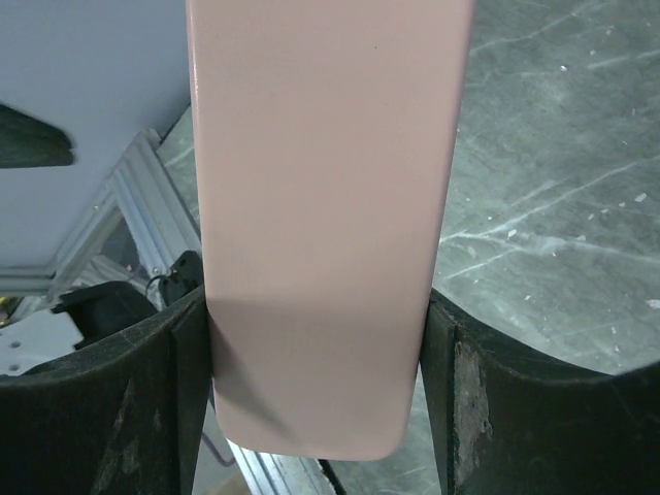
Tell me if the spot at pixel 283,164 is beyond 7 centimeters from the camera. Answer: yep
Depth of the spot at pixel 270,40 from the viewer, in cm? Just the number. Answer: 9.6
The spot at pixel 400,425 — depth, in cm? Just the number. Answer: 13.7
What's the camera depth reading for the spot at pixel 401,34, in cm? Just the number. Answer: 9.3
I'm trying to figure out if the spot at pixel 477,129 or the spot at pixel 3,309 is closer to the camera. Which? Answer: spot at pixel 477,129
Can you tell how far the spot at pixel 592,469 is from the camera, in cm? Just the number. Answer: 5.1
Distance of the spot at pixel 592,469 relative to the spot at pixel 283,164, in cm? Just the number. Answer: 8.7
